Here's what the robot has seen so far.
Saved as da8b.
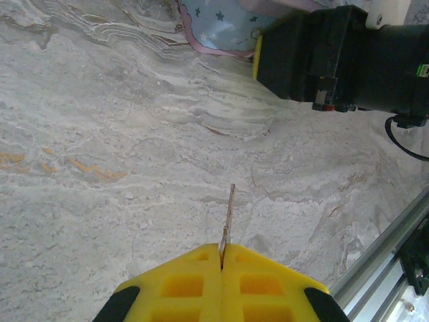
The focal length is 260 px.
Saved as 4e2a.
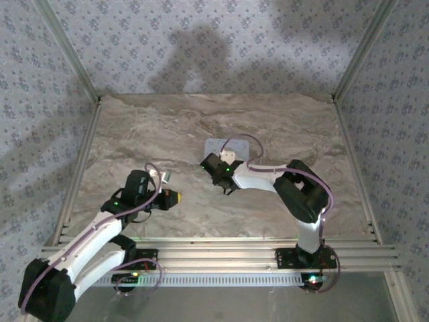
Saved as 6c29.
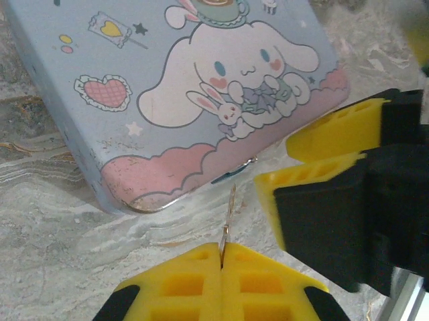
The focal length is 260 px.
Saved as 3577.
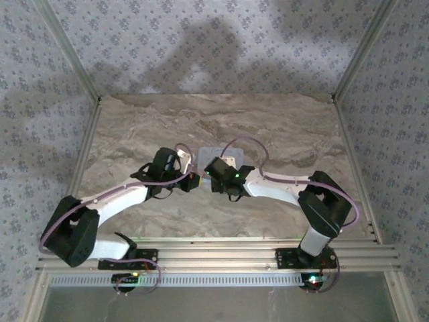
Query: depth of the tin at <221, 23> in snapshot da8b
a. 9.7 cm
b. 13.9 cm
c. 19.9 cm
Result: c. 19.9 cm
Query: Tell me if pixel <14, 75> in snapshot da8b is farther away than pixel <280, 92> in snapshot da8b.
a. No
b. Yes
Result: a. No
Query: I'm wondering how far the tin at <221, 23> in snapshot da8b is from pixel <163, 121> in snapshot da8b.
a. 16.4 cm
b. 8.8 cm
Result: b. 8.8 cm
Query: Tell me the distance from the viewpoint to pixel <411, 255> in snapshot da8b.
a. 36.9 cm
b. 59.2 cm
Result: a. 36.9 cm
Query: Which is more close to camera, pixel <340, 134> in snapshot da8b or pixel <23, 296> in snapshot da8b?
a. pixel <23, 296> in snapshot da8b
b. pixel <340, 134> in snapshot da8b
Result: a. pixel <23, 296> in snapshot da8b
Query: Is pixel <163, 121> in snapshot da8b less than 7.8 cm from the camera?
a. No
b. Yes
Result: a. No
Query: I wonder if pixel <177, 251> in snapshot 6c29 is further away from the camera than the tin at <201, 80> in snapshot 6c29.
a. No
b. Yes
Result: b. Yes
